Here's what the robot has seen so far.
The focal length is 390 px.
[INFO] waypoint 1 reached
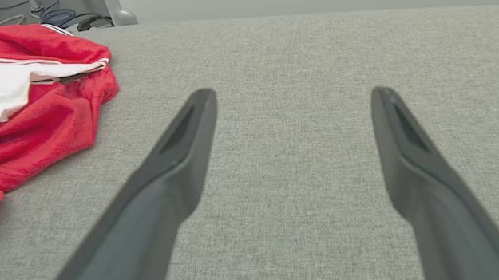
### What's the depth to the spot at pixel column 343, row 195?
About 0.259m

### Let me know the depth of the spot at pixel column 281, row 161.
About 0.285m

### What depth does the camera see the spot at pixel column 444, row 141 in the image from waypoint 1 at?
About 0.272m

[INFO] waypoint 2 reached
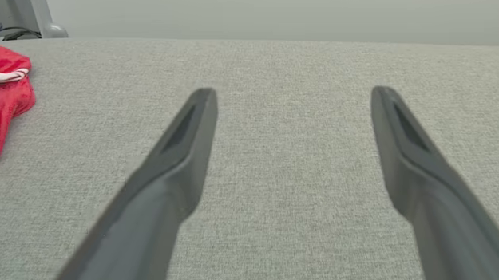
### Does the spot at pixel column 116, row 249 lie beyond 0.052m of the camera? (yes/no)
Yes

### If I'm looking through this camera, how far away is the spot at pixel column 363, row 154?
About 0.293m

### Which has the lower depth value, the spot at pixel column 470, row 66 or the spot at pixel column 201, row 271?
The spot at pixel column 201, row 271

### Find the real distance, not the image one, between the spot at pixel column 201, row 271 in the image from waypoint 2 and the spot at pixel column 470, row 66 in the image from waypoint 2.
About 0.353m

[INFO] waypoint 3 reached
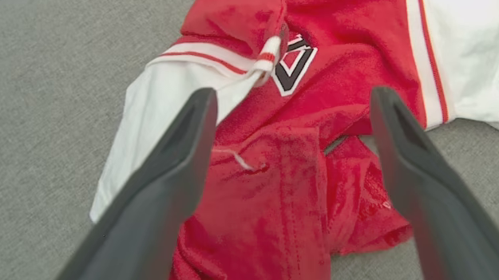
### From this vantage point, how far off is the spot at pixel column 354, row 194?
About 0.206m

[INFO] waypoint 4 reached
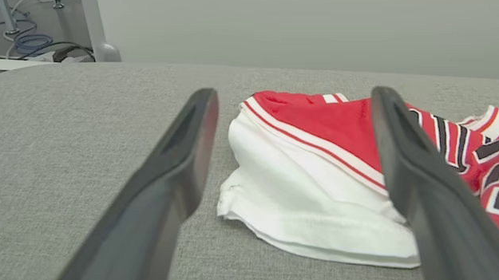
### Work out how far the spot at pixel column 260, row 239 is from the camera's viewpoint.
About 0.247m

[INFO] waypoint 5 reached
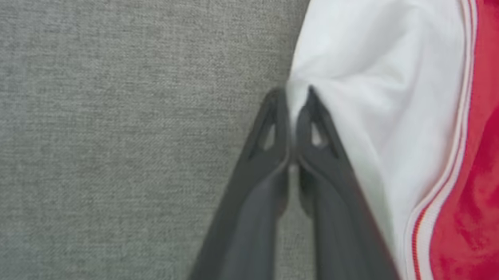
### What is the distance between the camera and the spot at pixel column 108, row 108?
About 0.143m

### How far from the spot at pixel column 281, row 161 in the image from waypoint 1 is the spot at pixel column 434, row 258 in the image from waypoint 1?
About 0.214m

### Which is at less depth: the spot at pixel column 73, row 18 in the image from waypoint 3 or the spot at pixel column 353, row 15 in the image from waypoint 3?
The spot at pixel column 353, row 15 in the image from waypoint 3

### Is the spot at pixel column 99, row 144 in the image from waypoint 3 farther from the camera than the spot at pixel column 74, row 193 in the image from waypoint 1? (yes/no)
No

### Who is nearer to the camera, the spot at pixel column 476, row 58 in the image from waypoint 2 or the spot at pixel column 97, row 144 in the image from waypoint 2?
The spot at pixel column 97, row 144 in the image from waypoint 2

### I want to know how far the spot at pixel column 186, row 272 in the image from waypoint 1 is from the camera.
About 0.244m

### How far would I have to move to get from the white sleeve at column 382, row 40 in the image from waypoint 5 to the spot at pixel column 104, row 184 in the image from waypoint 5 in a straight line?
About 0.118m

